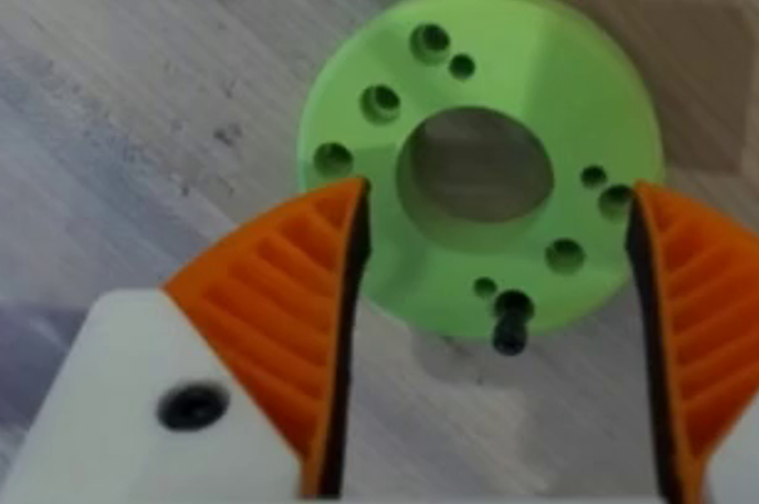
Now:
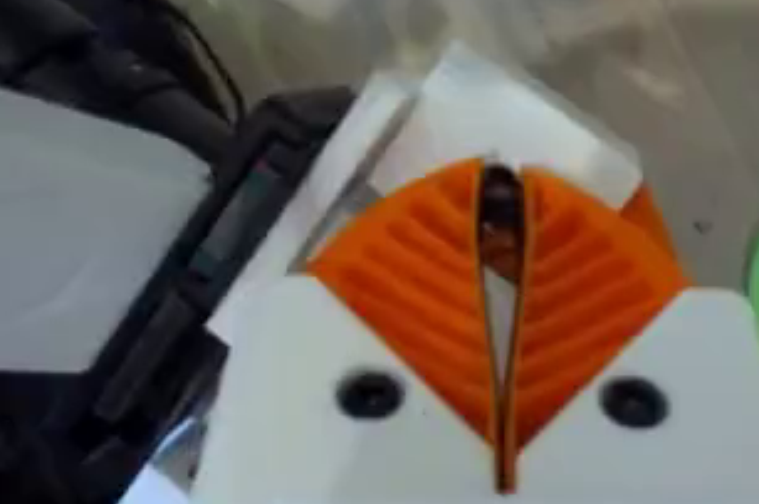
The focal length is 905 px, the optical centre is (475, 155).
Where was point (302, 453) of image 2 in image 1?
on the gripper
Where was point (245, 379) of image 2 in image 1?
on the gripper
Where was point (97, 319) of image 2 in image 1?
out of view
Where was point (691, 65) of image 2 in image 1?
out of view
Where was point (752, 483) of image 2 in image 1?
on the gripper
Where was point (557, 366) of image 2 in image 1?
on the gripper
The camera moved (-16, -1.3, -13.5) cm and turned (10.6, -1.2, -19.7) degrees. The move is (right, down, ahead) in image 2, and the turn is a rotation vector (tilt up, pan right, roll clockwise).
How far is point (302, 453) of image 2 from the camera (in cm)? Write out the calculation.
In image 1: it moves with the camera, so can't triangulate
Depth ≈ 11.0 cm
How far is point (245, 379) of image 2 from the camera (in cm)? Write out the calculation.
In image 1: it moves with the camera, so can't triangulate
Depth ≈ 12.1 cm
